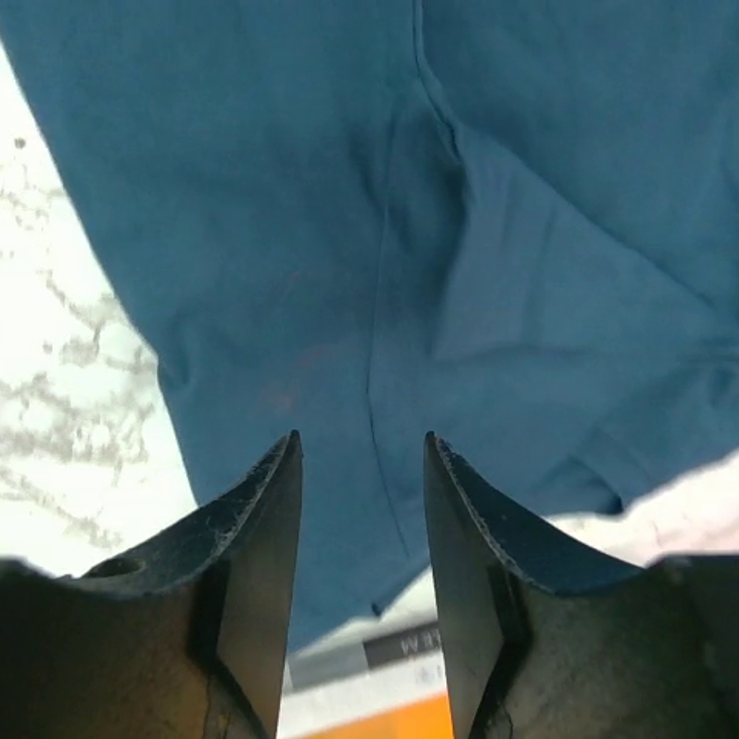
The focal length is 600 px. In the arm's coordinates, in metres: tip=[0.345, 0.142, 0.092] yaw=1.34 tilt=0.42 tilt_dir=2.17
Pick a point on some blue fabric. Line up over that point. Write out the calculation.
Blue fabric: pixel (551, 234)
Where the gripper would land: (299, 320)
Offset right in the picture ≈ 0.089 m
Offset up in the picture ≈ 0.025 m
Picture right, in the arm's axes = (cos(yaw), sin(yaw)) = (cos(1.34), sin(1.34)) = (0.229, 0.973)
Picture up, in the arm's axes = (-sin(yaw), cos(yaw)) = (-0.973, 0.229)
Move = offset right * picture right + offset up * picture up = 0.089 * (0.229, 0.973) + 0.025 * (-0.973, 0.229) = (-0.004, 0.092) m
New position = tip + move = (0.345, 0.142) + (-0.004, 0.092) = (0.341, 0.234) m
Distance to move = sqrt((-0.004)^2 + 0.092^2) = 0.092 m
Lined up to begin with (within 0.02 m)? 0.092 >= 0.02, so no
